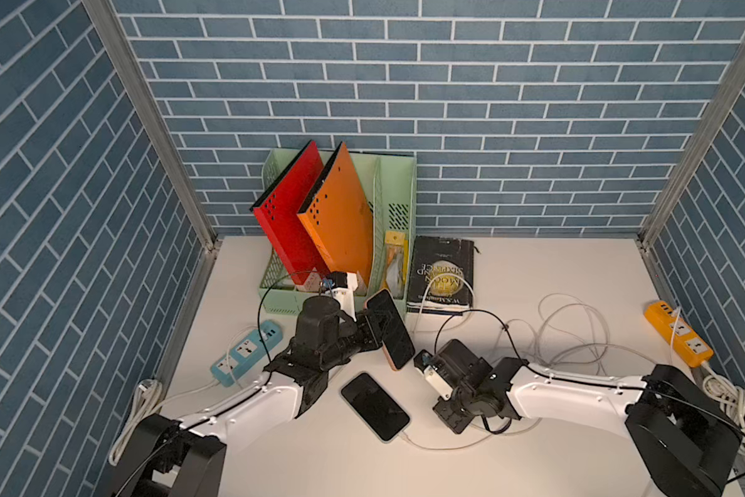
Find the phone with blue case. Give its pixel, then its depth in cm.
(385, 416), 91.1 cm
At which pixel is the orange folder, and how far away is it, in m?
(332, 211), 0.886 m
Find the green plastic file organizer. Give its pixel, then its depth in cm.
(277, 286), 111.4 cm
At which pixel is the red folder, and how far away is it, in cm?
(276, 211), 88.7 cm
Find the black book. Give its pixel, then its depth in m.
(441, 283), 1.102 m
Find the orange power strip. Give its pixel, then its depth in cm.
(663, 317), 104.4 cm
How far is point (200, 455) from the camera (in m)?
0.439
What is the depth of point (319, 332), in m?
0.669
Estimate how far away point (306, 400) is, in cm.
65.3
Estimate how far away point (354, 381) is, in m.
0.962
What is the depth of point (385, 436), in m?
0.876
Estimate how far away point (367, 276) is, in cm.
103.9
